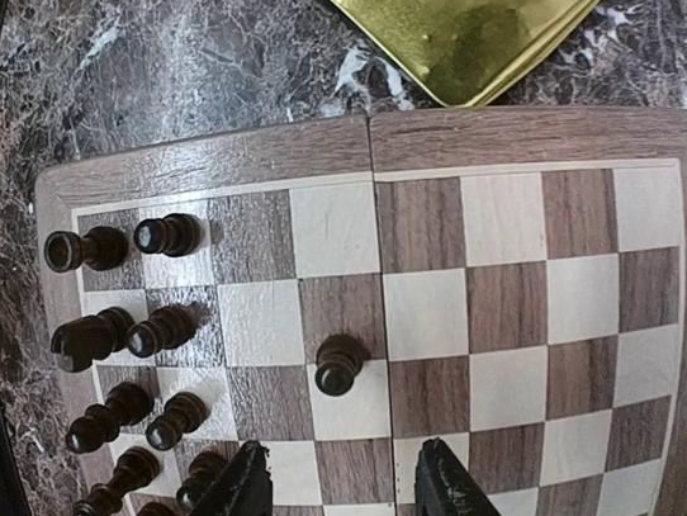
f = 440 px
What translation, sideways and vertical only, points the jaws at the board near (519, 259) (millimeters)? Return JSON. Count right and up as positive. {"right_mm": 60, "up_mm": 21}
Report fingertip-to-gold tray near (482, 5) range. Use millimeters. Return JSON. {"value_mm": 178}
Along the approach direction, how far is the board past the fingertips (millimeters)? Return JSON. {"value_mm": 62}
